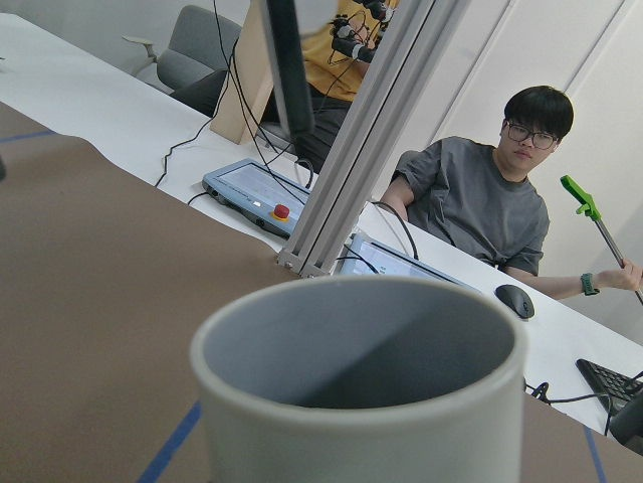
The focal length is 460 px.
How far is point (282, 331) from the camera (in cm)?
14.5
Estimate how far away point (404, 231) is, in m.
1.189
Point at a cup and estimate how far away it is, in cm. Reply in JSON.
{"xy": [343, 377], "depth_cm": 15.7}
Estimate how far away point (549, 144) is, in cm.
136.9
